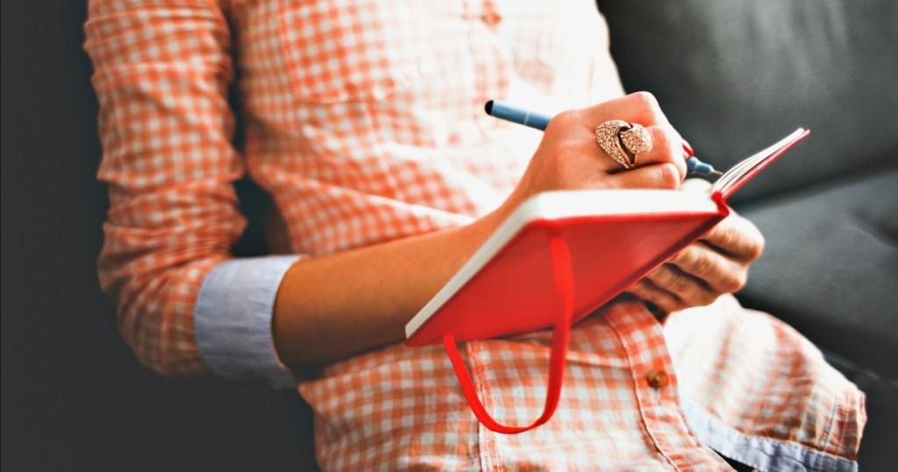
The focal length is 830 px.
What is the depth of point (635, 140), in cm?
43.1
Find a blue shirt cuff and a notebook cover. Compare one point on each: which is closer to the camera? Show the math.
Blue shirt cuff: pixel (241, 319), depth ≈ 54.7 cm
Notebook cover: pixel (532, 273), depth ≈ 38.5 cm
Compare the depths: 38.5 < 54.7
Answer: notebook cover
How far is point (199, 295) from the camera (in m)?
0.55
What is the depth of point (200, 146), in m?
0.56
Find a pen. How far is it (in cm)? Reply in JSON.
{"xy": [544, 123], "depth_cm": 50.7}
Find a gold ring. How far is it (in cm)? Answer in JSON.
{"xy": [623, 141], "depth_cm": 43.4}
